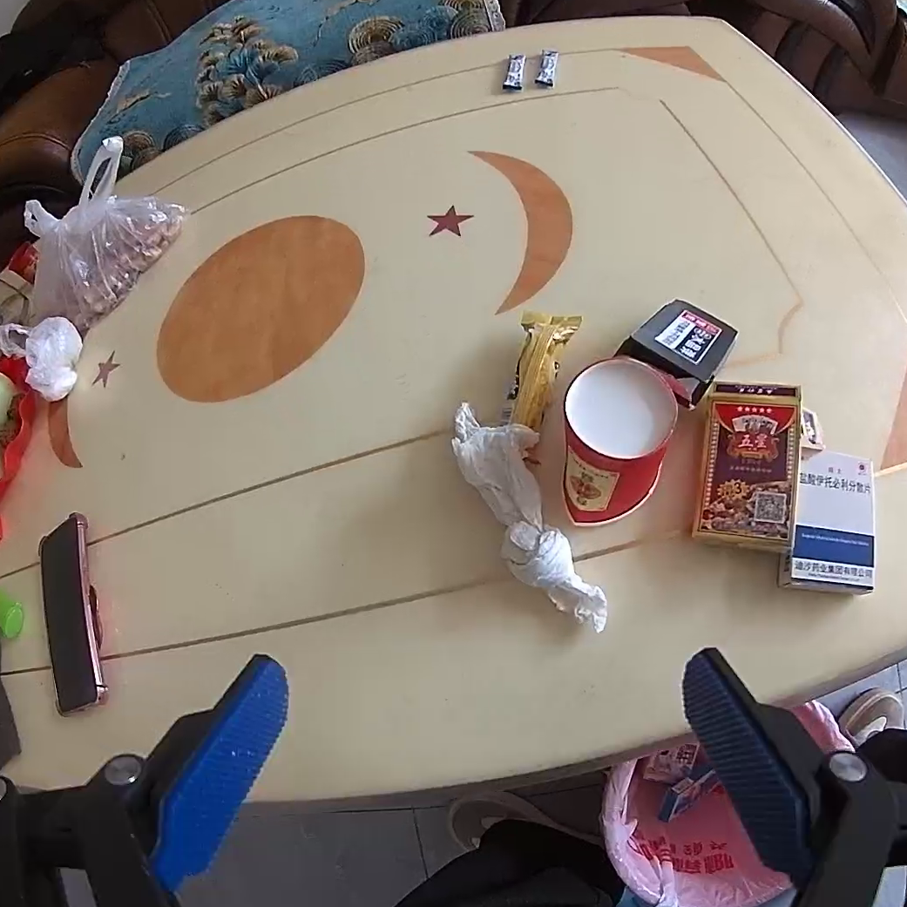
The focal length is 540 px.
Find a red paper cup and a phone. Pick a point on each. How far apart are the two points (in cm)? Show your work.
Red paper cup: pixel (618, 409), depth ≈ 23.9 cm
Phone: pixel (71, 602), depth ≈ 33.7 cm
Difference in the image plane ≈ 42.0 cm
Depth difference = 33.7 - 23.9 = 9.8 cm
Total distance = √(difference in the image plane² + depth difference²) = √(42.0² + 9.8²) = 43.1 cm
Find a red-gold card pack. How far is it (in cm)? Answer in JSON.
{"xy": [753, 429], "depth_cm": 28.3}
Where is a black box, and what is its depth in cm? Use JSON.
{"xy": [686, 342], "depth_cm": 28.4}
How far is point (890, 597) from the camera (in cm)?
27.4
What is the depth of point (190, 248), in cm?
43.8
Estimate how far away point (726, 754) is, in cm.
8.8
